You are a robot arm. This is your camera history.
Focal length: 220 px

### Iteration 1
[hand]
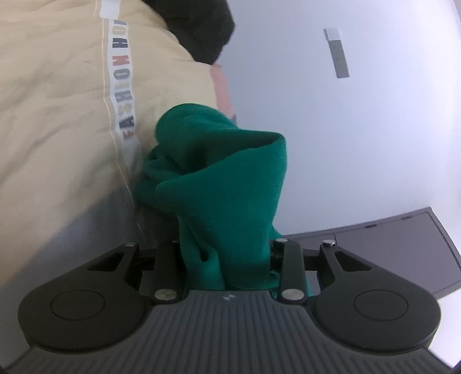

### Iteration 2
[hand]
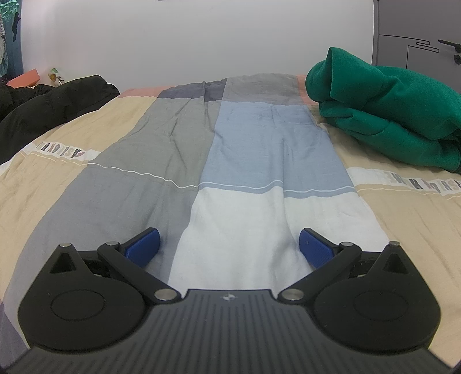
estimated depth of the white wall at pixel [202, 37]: 1228 mm
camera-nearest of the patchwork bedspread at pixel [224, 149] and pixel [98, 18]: The patchwork bedspread at pixel [224, 149]
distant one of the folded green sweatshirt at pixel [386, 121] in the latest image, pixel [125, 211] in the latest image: The folded green sweatshirt at pixel [386, 121] in the latest image
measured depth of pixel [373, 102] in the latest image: 198 mm
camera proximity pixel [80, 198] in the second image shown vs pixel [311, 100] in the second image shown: Pixel [80, 198] in the second image shown
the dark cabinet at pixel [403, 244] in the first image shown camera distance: 1296 mm
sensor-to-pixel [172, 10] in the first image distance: 252 mm
